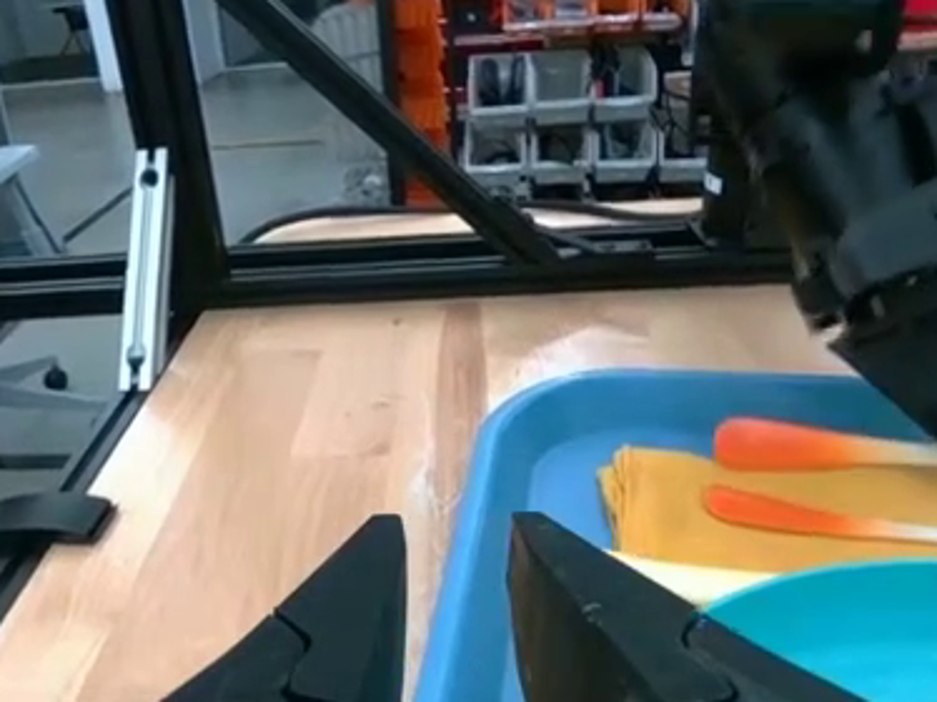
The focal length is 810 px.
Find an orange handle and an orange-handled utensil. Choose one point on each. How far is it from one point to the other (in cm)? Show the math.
Orange handle: at (757, 442), depth: about 31.8 cm
Orange-handled utensil: at (747, 510), depth: about 29.7 cm
Offset in the image plane: about 2.8 cm
Depth offset = 31.8 - 29.7 = 2.1 cm
Straight-line distance = sqrt(offset in the image plane^2 + depth offset^2) = sqrt(2.8^2 + 2.1^2) = 3.5 cm
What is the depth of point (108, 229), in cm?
338.5
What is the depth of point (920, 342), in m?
0.277
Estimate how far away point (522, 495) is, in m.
0.320
